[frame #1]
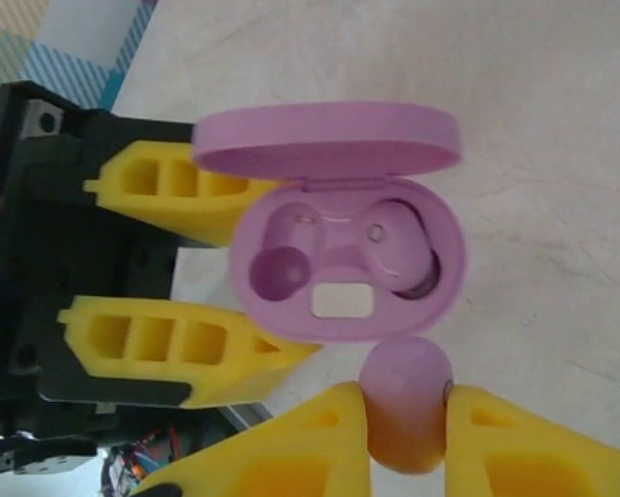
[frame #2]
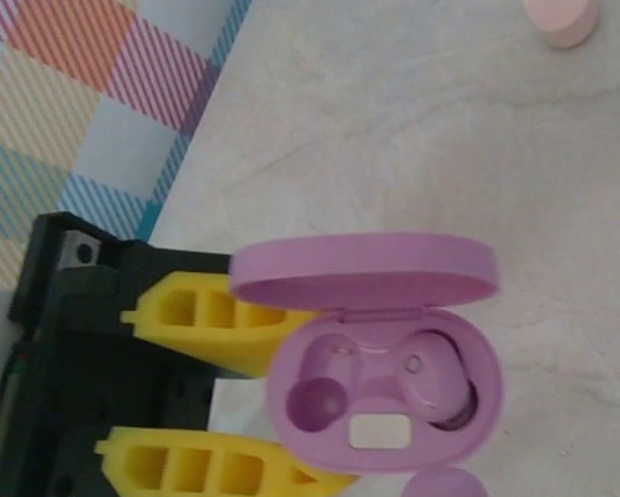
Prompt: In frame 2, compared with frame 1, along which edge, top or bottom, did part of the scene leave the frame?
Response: Bottom.

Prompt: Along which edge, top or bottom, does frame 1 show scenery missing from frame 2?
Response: Bottom.

